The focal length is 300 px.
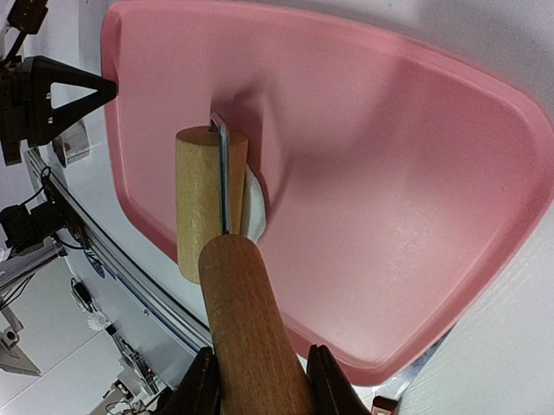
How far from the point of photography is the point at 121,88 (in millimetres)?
218

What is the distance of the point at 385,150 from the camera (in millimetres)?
124

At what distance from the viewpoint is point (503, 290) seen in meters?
0.117

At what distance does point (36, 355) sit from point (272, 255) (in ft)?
5.928

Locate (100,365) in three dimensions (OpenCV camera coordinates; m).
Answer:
(-1.074, 0.995, 1.495)

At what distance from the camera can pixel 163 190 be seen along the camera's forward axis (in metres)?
0.246

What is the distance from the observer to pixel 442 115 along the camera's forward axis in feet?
0.337

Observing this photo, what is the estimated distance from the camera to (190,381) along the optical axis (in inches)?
2.72

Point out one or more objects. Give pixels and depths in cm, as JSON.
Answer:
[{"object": "tray floor", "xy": [389, 173], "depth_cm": 12.8}]

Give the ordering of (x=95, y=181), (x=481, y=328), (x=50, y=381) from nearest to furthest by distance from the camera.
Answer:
(x=481, y=328) → (x=95, y=181) → (x=50, y=381)

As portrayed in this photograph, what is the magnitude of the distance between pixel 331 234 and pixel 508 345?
13.2 centimetres

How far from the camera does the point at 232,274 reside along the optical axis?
0.353ft

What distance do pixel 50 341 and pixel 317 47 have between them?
1.880 meters

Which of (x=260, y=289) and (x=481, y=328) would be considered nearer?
(x=260, y=289)

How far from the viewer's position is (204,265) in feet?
0.394

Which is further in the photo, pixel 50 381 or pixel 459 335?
pixel 50 381

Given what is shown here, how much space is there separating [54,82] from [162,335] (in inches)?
16.57

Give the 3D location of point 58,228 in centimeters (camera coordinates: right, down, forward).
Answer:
(-41.6, 4.0, 48.3)
